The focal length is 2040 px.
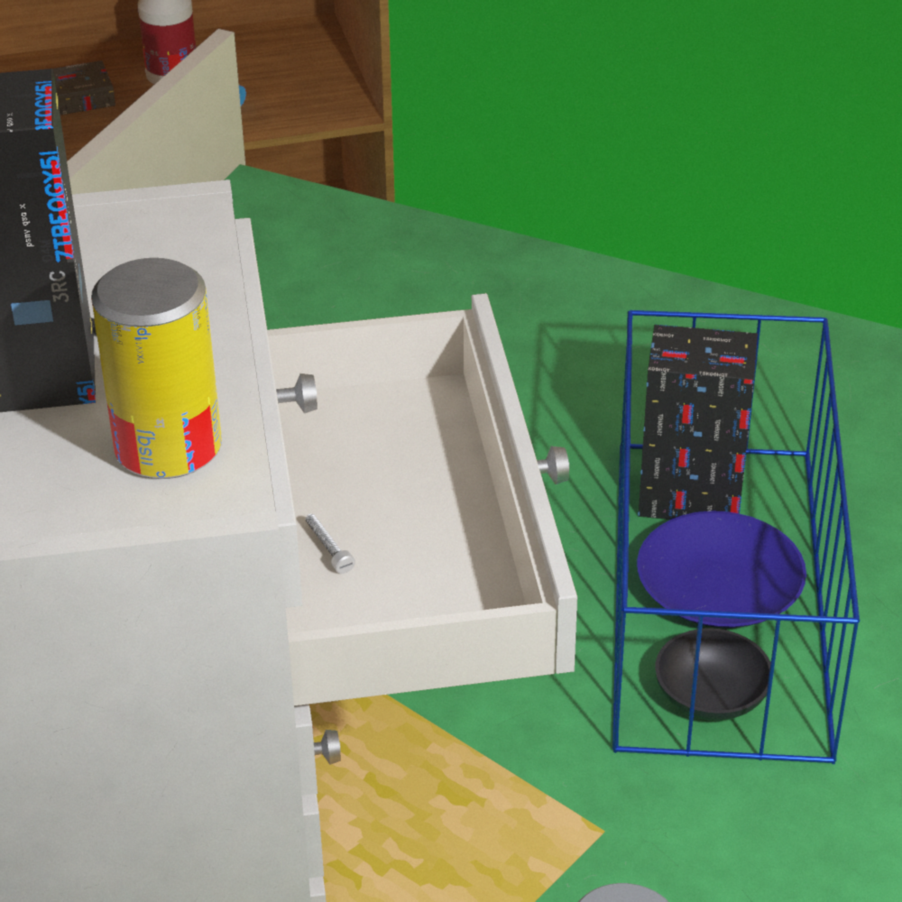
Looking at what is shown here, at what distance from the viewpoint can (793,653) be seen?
5.757 ft

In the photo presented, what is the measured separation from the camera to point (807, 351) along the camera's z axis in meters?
2.08

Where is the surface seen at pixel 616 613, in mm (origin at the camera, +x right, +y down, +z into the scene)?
(145, 143, 1787)

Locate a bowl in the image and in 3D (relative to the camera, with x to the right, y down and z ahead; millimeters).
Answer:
[719, 674], at (228, 190, 1731)

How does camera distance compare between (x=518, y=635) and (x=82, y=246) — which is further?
(x=82, y=246)

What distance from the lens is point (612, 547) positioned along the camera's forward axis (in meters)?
1.86

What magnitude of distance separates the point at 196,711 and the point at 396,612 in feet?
0.57

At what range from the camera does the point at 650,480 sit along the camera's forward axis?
1861 millimetres

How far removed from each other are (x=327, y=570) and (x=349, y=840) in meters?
0.28

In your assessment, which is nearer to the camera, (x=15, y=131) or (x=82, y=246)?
(x=15, y=131)

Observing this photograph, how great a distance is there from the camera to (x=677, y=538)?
1.85m

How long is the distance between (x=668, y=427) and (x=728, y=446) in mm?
56

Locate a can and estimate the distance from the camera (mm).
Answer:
[158,367], 1174 mm

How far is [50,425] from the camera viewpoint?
1273 mm

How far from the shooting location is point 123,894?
1.38 m

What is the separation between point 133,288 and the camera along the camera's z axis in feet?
3.85

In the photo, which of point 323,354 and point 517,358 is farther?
point 517,358

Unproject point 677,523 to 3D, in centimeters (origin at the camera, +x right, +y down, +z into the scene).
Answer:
(20.6, 6.6, 184.8)

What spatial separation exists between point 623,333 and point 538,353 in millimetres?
96
